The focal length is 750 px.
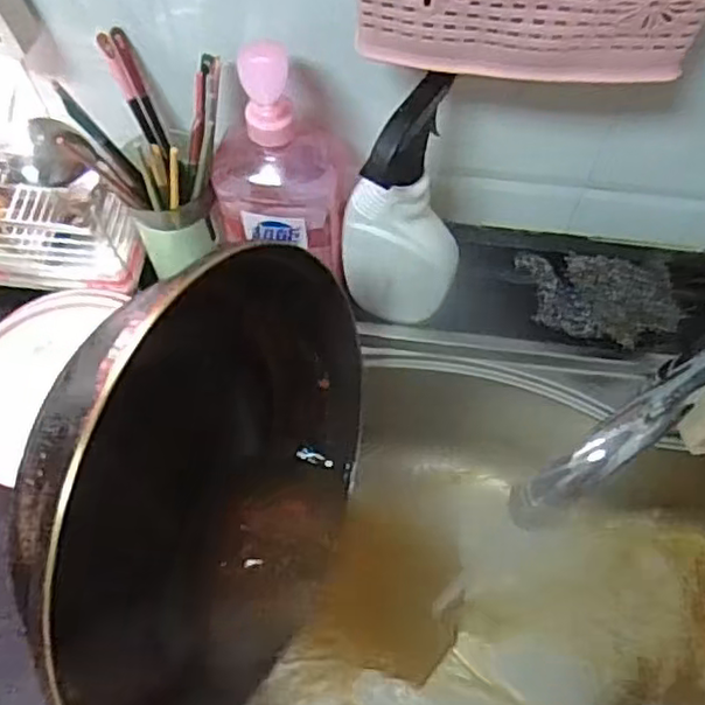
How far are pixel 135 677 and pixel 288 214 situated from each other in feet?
1.098

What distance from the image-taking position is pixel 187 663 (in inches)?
20.11

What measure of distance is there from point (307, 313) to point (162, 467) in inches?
6.15

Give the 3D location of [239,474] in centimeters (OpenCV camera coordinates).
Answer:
(-8.6, 9.4, 57.2)

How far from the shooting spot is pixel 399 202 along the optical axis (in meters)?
0.530

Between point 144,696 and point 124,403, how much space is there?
190 mm

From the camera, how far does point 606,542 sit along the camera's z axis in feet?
2.473

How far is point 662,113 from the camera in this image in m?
0.536

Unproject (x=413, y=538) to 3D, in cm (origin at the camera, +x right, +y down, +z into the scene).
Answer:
(6.4, 19.5, 78.0)

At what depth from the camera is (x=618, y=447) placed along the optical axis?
15.10 inches

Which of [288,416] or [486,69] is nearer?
[486,69]

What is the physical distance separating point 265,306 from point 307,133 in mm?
139

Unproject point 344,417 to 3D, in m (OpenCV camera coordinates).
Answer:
(-0.006, 0.052, 0.603)

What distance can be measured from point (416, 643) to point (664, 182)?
484mm

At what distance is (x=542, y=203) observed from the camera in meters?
0.636

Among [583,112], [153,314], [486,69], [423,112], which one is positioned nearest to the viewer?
[153,314]

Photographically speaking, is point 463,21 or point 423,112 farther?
point 423,112

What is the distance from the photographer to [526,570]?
0.753 m

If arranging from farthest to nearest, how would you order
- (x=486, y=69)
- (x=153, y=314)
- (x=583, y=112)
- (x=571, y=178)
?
(x=571, y=178), (x=583, y=112), (x=486, y=69), (x=153, y=314)

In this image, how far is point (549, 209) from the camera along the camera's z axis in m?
0.641

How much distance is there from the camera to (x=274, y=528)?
57.6 centimetres

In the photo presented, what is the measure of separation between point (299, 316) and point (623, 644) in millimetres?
465

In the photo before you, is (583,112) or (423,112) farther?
(583,112)
